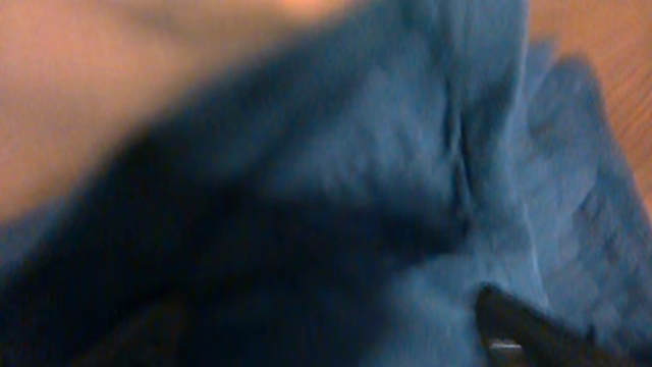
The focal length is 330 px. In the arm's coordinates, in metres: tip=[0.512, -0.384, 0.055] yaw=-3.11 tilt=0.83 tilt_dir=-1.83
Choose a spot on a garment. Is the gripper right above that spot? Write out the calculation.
Garment: at (383, 174)
Where the gripper would land: (291, 299)
Gap right in the image ≈ 0.047 m
Gap up in the image ≈ 0.063 m
Image right, in the arm's axes = (cos(yaw), sin(yaw)) = (cos(-3.11), sin(-3.11)) = (-1.000, -0.032)
Image up, in the arm's axes = (-sin(yaw), cos(yaw)) = (0.032, -1.000)
Move = gap right × image right + gap up × image up = 0.047 × (-1.000, -0.032) + 0.063 × (0.032, -1.000) = (-0.045, -0.065) m
New position = tip + move = (0.512, -0.384) + (-0.045, -0.065) = (0.467, -0.449) m
Length of the move = √((-0.045)² + (-0.065)²) = 0.079 m
Lined up (within 0.02 m)? 0.079 ≥ 0.02, so no
